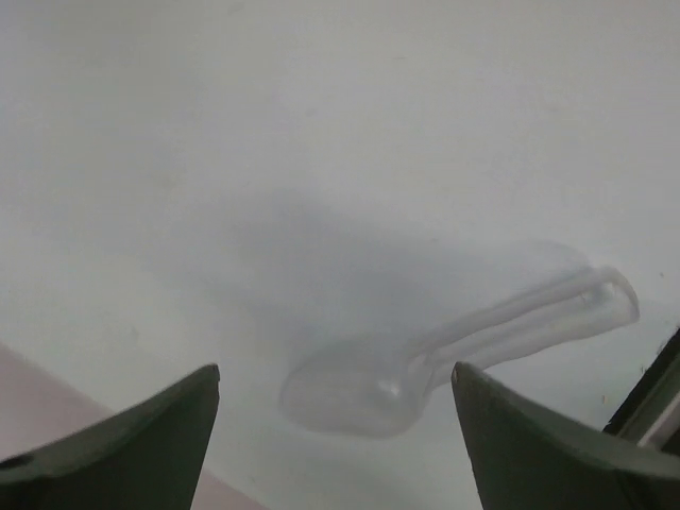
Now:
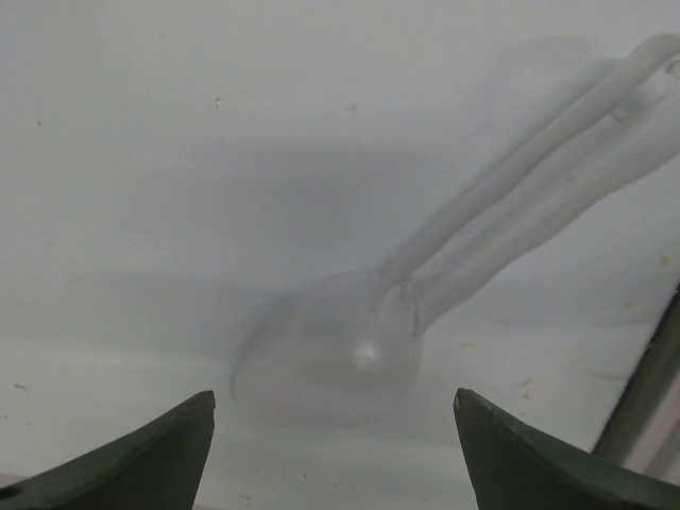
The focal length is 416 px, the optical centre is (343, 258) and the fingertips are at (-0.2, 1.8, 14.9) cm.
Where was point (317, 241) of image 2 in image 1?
[367, 308]
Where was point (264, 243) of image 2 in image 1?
[328, 297]
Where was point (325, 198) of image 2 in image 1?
[383, 283]
